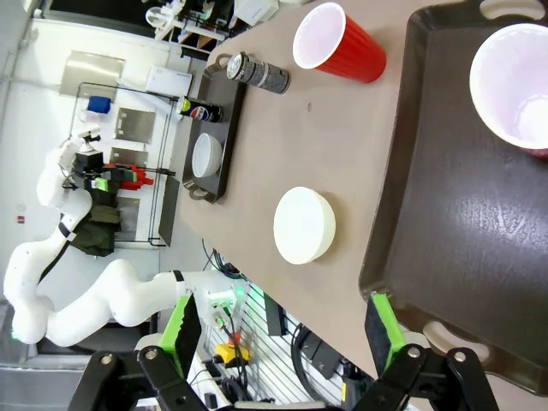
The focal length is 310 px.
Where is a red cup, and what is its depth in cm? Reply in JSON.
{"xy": [341, 47], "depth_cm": 32.2}
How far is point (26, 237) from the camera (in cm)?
296.3
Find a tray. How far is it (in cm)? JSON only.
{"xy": [457, 248], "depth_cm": 29.4}
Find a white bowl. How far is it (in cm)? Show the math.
Position in the image: (208, 149)
Edges: (203, 176), (210, 136)
Size in pixels = √((210 - 203)² + (176 - 136)²) = 41 px
Physical size ≈ 10.0 cm
Depth = focal length × physical size / size in pixels = 310 × 10.0 / 41 = 75.6 cm
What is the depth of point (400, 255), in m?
0.36
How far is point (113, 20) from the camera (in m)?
3.10
